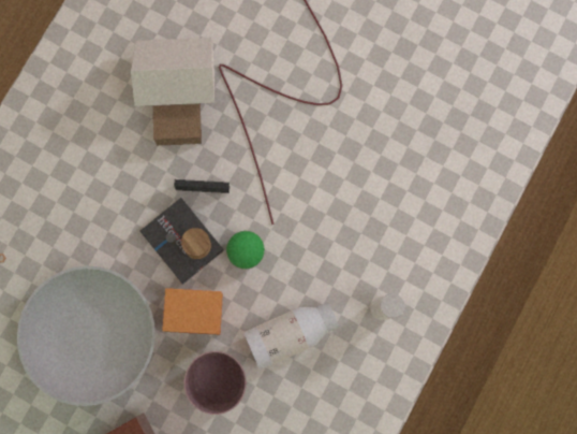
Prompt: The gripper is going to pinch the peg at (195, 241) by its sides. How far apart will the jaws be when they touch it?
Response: 3cm.

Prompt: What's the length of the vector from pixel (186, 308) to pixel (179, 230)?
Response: 9cm.

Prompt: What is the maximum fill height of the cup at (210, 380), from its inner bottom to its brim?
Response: 9cm.

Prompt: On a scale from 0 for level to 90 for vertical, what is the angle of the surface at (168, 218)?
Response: 0 degrees.

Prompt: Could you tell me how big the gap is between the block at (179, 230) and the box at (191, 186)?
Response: 1cm.

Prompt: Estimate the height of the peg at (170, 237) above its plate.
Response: 2cm.

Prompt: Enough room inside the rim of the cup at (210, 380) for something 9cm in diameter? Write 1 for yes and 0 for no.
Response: 0

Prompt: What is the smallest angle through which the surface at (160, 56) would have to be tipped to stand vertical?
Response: 43 degrees.

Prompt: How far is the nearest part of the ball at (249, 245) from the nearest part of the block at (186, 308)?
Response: 3cm.

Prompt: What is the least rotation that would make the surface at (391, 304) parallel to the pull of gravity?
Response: 90 degrees.

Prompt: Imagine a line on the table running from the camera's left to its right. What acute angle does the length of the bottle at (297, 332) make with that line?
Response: 24 degrees.

